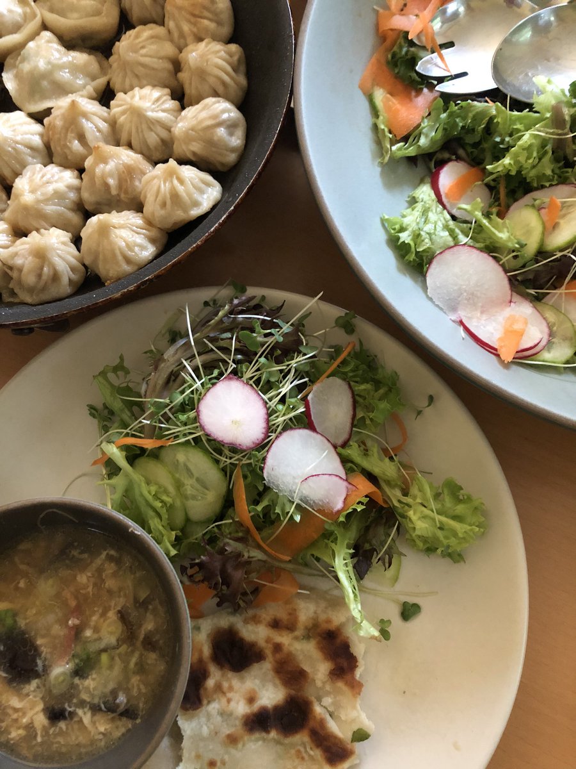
Question: From the camera's point of view, is the sliced radish @ [495, 327] more than 200 millimeters away? Return a boolean.
Answer: True

Question: distance from the steamed dumpling @ [120, 243] to the cucumber slice @ [166, 483]? (Unit: mm)
Answer: 115

Question: Estimate the distance from the camera to the cucumber slice @ [166, 483]. (Unit: mm)
Answer: 398

Question: Could you tell me how far apart the sliced radish @ [495, 327] and pixel [62, 256] really are? (Unit: mm)
Answer: 206

Question: Give me the direct distance from pixel [309, 316] to pixel [415, 240]. (Unit: mm)
Answer: 69

Question: How far is the steamed dumpling @ [120, 243] from me, looking through this camera? (Unit: mm)
Answer: 396

